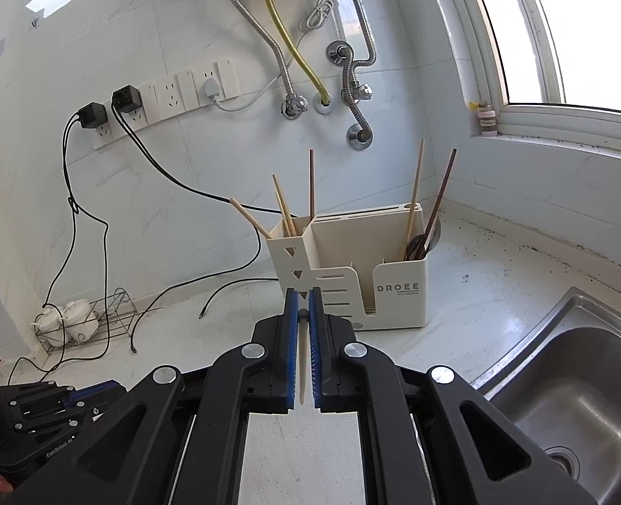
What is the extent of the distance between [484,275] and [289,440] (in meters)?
0.417

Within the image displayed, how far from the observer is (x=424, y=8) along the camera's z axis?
17.47 inches

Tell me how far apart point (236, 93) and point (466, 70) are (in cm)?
52.6

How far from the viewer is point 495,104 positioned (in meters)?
0.483

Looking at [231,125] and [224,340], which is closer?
[224,340]

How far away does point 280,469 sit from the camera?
9.39 inches

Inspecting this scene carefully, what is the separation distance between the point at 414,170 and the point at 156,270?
2.286 feet

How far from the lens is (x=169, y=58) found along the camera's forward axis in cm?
42.8

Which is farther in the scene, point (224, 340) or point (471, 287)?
point (224, 340)

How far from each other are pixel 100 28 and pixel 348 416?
853 mm

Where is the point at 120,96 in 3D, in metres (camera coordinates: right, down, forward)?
(-0.349, -0.279, 0.372)

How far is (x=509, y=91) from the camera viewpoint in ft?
1.472

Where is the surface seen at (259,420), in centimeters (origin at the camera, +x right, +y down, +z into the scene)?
(-6.1, 21.3, 30.7)

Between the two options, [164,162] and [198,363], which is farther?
[164,162]

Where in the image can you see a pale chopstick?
(303, 368)

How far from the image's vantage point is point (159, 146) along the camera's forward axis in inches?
19.60

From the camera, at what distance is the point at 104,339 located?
505 millimetres

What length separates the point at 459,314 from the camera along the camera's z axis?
1.264 feet
